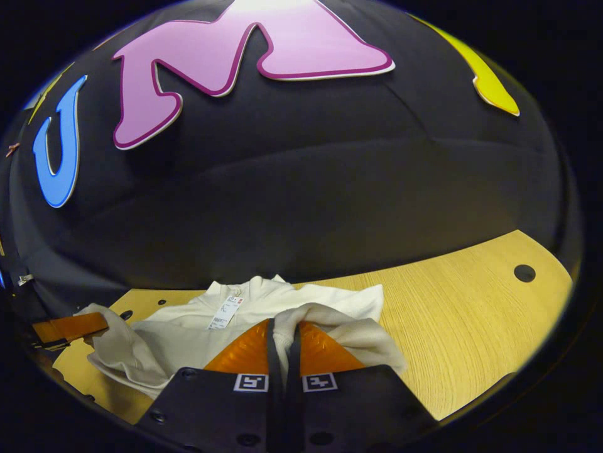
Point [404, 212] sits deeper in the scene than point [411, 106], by 8.9 cm.
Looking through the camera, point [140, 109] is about 14.2 cm away.
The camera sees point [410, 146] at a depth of 19.9 cm.
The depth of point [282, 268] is 33.8 cm.
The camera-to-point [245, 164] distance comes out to 21.3 cm.
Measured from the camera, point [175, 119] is 16.5 cm away.
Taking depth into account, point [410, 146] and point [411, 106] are 5.7 cm apart.
